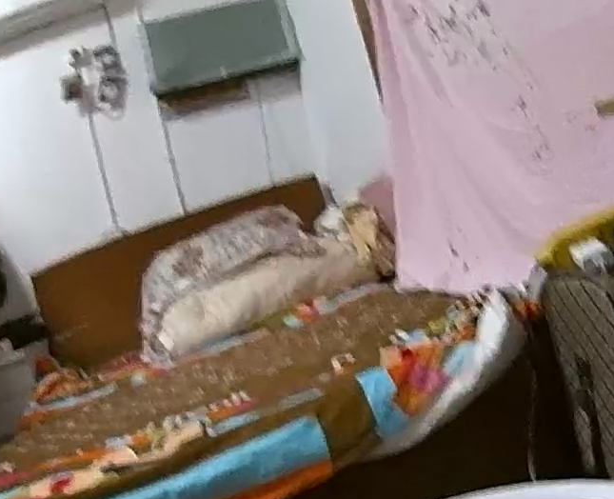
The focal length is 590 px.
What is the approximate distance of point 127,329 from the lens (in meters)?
2.523

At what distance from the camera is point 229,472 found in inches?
27.32

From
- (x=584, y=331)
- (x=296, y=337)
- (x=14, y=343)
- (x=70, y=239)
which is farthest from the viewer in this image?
(x=70, y=239)

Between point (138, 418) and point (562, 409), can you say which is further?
point (138, 418)

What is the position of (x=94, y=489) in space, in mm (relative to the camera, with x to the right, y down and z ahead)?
(-293, 297, 694)

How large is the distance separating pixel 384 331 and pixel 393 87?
888 mm

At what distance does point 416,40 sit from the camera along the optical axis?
1676 millimetres

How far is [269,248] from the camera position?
2233mm

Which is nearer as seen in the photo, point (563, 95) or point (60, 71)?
point (563, 95)

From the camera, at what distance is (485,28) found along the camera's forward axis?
1345 mm

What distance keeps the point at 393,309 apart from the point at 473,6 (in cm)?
82.6

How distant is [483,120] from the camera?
57.08 inches

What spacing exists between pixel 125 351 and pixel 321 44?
1.574m

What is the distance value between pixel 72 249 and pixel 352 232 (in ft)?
4.333

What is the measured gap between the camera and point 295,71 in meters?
2.888

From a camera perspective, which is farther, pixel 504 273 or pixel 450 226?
pixel 450 226

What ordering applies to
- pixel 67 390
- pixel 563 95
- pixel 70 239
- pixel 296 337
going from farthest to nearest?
pixel 70 239, pixel 67 390, pixel 296 337, pixel 563 95

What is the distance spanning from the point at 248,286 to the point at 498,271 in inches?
39.08

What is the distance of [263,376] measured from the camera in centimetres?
127.5

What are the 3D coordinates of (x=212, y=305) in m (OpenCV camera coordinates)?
(-0.345, 0.193, 2.118)

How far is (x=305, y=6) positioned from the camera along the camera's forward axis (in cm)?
256.0

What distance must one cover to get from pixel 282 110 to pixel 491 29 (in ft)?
5.398

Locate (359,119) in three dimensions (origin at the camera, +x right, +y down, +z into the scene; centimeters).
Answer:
(19.3, -52.1, 230.6)
